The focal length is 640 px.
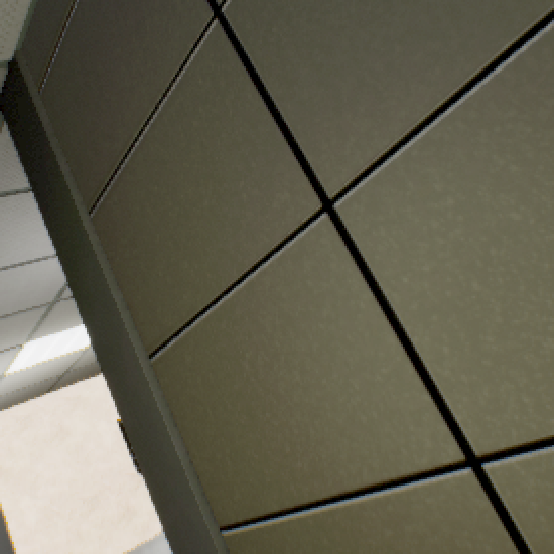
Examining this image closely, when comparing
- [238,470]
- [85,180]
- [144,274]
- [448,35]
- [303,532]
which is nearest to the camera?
[448,35]

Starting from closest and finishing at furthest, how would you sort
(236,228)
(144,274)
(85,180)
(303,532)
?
(236,228) < (303,532) < (144,274) < (85,180)

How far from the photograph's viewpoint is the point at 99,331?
2.10 metres

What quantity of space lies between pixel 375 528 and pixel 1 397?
23.4 feet

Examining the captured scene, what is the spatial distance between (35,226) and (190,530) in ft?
7.33

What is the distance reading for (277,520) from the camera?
1.66m

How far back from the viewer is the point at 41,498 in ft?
27.0

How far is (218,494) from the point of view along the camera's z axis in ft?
6.03

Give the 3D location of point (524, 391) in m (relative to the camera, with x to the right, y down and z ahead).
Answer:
(0.37, 0.16, 1.07)

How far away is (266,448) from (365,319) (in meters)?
0.51

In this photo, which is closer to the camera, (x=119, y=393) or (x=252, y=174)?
(x=252, y=174)

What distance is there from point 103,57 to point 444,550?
1432 mm

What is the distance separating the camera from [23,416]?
8.47 meters

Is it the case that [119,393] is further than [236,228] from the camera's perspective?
Yes

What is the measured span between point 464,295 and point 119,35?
1137 millimetres

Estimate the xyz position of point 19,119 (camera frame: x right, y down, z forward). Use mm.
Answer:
(-951, -578, 2222)

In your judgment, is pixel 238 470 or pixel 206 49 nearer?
pixel 206 49

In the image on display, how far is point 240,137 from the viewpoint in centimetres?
139

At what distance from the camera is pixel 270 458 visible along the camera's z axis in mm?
1612

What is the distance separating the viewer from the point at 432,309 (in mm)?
1152

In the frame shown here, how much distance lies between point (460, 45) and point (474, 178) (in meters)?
0.20

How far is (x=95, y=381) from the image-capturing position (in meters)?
9.19

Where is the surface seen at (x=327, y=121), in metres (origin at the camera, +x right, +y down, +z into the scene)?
(0.09, -0.30, 1.20)
